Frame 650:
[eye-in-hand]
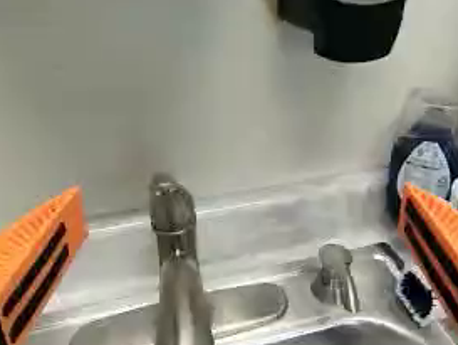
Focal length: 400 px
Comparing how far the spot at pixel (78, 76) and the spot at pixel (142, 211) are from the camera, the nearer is the spot at pixel (78, 76).
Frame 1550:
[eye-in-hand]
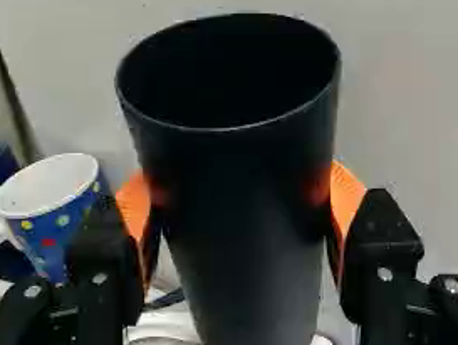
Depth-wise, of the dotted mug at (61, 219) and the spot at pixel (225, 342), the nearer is the spot at pixel (225, 342).
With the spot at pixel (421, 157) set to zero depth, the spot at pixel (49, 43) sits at 11.8 cm.
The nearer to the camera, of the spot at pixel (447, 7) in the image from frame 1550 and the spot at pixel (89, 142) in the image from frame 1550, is the spot at pixel (447, 7) in the image from frame 1550.
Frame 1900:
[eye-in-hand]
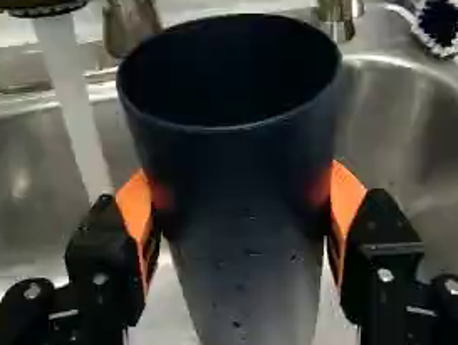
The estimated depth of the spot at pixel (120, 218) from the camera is 14.1 cm.
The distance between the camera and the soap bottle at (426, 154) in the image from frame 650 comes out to 51.0 cm.
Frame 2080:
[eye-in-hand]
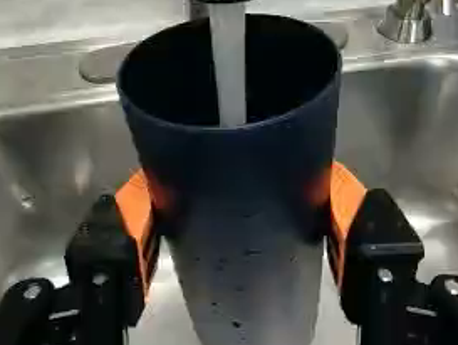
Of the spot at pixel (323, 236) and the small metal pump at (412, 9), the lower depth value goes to the spot at pixel (323, 236).
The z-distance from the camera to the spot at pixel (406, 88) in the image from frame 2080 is 38.0 cm.
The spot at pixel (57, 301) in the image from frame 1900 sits 13.0 cm from the camera.
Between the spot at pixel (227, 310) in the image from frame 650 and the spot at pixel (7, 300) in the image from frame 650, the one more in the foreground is the spot at pixel (7, 300) in the image from frame 650.
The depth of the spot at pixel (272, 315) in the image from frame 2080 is 17.3 cm.
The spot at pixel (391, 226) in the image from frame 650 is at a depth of 62.4 cm.
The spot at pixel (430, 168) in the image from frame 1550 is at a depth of 21.6 cm.
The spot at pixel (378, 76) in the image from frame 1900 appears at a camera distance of 37.4 cm.
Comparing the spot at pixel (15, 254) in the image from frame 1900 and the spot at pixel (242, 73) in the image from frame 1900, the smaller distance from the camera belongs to the spot at pixel (242, 73) in the image from frame 1900.
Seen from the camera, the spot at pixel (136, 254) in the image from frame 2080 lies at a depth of 14.0 cm.
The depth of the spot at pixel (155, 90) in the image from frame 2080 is 14.6 cm.
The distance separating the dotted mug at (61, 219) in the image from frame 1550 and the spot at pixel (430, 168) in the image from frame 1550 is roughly 27.8 cm.
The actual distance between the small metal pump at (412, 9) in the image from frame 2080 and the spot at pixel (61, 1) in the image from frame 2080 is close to 35.1 cm.
